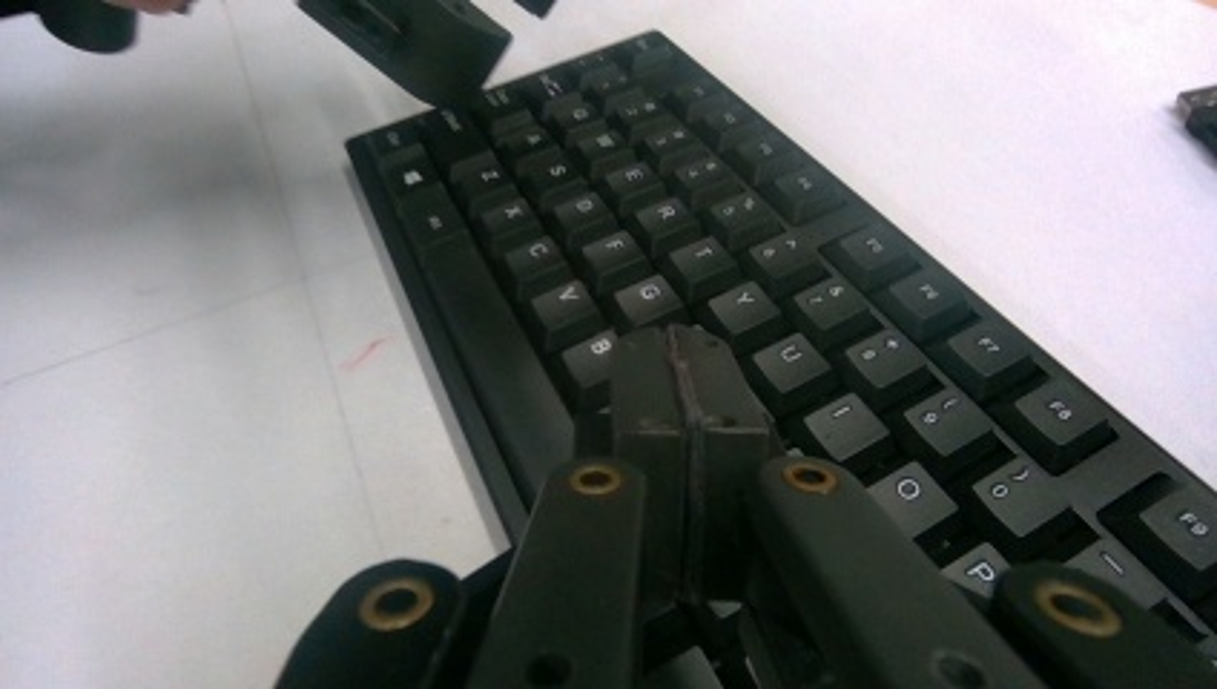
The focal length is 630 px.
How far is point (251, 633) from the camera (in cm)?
13.3
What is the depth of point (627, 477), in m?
0.069
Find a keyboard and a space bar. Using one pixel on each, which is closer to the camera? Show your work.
Keyboard: pixel (601, 208), depth ≈ 17.7 cm
Space bar: pixel (526, 411), depth ≈ 14.2 cm
Depths: 14.2 < 17.7
Answer: space bar
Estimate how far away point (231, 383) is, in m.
0.172
